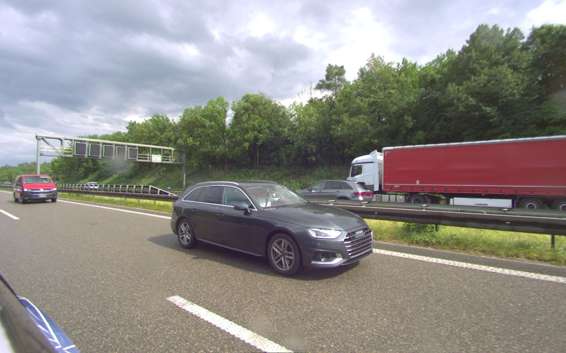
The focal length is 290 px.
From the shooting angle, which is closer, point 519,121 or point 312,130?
point 519,121

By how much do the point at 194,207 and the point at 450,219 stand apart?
17.9ft

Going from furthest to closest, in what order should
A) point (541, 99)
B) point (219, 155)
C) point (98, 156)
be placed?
point (219, 155) > point (98, 156) > point (541, 99)

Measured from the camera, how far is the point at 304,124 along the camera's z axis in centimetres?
4907

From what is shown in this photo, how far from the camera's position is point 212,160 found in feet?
206

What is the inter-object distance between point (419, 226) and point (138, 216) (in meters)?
10.5

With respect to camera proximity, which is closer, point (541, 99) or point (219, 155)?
point (541, 99)

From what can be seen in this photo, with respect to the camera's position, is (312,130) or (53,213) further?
(312,130)

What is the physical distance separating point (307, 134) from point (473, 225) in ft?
124

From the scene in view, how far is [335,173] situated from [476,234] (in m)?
34.5

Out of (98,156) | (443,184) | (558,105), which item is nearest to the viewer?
(443,184)

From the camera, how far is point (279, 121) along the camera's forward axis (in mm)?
51696

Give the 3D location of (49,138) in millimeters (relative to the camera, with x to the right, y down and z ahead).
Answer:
(-32534, -5099, 41845)

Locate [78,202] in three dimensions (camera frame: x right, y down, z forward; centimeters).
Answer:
(-1469, 193, 2156)

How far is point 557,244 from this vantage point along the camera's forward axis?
17.9ft

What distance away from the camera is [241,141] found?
5168cm

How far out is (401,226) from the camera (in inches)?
317

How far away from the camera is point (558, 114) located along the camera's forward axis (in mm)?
25346

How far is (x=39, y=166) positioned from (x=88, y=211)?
116 feet

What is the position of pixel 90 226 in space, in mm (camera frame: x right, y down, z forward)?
(-6163, 1638, 9617)

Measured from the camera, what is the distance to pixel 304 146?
1632 inches

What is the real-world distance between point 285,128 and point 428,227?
45480mm

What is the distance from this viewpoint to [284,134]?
46.6 metres
